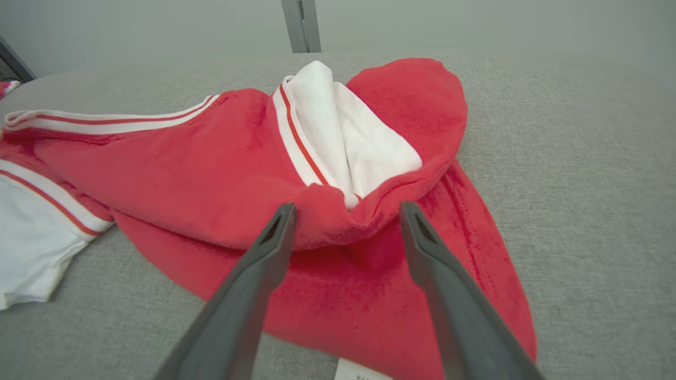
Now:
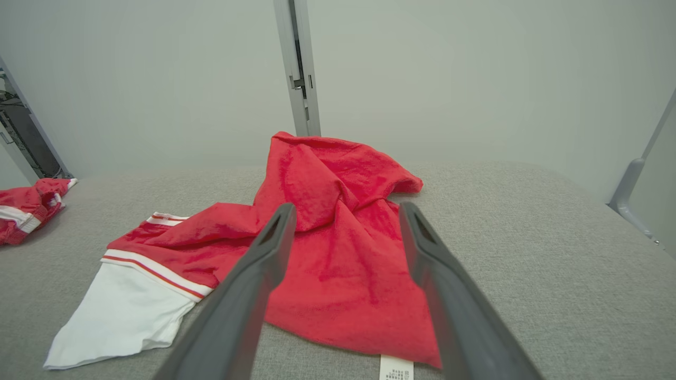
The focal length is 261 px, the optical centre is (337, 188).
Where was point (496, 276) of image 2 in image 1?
[557, 219]
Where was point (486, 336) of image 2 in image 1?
on the gripper
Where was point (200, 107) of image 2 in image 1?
out of view
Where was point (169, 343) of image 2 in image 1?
[44, 298]
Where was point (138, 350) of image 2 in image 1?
[5, 306]
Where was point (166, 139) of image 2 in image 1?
[128, 31]
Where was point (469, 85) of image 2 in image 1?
out of view
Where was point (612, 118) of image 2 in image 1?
out of view
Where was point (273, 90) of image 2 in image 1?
out of view
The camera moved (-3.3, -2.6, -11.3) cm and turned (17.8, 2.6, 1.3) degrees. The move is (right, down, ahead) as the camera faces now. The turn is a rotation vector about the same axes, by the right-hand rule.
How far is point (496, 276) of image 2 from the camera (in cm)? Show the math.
Match in image 1: (557, 219)
Lens distortion: small
With the camera's turn undone = (557, 219) rotated by (-17.8, -2.6, -1.3) degrees = (557, 299)
Parallax in x = 557 - 496 = 61 px
Pixels from centre = 557 - 337 = 220 px
Depth = (focal length * move right - pixels from centre * move ahead) / parallax = (261 * (-3.3) - 220 * (-11.3)) / 61 = (-861.3 - (-2486)) / 61 = 1624.7 / 61 = 26.6 cm
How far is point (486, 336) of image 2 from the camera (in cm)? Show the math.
Match in image 1: it moves with the camera, so can't triangulate
Depth ≈ 5.8 cm
